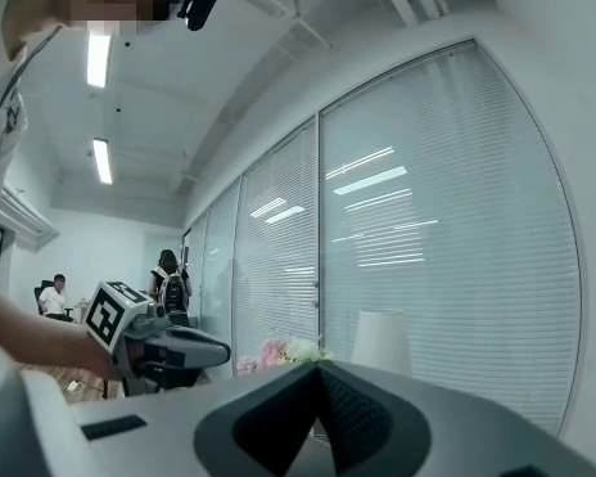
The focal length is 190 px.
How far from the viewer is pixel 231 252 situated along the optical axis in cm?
196.6

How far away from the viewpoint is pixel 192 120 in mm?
2559

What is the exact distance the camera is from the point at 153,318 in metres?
0.23

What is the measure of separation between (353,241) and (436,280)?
16.65 inches

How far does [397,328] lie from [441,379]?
44.5cm

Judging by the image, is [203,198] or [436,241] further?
[203,198]

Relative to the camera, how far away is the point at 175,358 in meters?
0.19

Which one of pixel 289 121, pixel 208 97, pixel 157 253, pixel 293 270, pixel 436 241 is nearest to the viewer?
pixel 436 241

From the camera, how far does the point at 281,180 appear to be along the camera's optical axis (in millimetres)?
1503

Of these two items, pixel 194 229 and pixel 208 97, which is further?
pixel 194 229

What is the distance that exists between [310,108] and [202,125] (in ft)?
6.68

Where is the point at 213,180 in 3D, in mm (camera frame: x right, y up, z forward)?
(-1311, 918, 2924)

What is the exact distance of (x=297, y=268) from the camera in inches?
46.49

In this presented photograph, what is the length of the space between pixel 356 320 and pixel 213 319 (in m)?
1.93

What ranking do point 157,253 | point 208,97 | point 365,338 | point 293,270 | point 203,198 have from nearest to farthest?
point 365,338
point 293,270
point 208,97
point 203,198
point 157,253

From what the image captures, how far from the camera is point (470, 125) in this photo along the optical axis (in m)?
0.58

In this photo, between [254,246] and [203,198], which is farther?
[203,198]

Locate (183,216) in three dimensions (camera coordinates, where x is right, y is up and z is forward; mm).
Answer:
(-2815, 585, 4470)

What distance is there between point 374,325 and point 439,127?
885 millimetres

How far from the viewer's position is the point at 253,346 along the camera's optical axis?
4.592 feet

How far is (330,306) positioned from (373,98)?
48.74 inches

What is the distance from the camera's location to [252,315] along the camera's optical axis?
147.3 centimetres

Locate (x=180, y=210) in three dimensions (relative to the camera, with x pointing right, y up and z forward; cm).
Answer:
(-287.1, 74.2, 444.2)
